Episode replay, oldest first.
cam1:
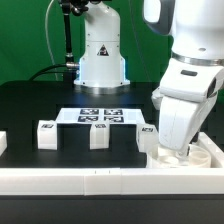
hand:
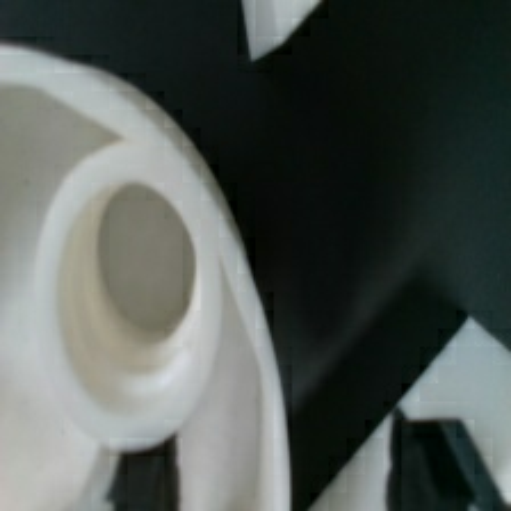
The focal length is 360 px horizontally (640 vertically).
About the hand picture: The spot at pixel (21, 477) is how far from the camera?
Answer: 0.091 m.
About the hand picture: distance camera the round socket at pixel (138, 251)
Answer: 0.092 m.
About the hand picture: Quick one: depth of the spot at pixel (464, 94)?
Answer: 0.102 m.
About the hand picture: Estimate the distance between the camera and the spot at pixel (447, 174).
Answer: 0.105 m.
